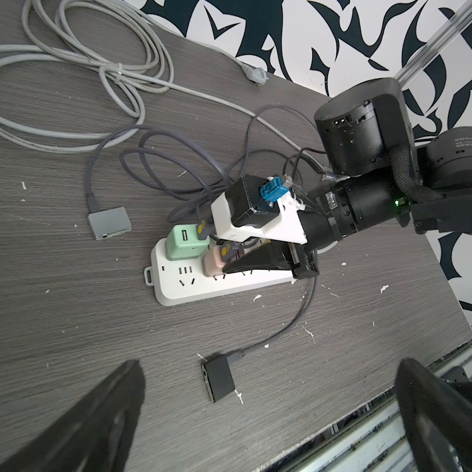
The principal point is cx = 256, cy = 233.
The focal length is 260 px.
Work out the vector from the gripper's fingertips to the white power strip, giving x, y, z in millimetres along the camera axes x right, y down, z forward. -104, 8, 220
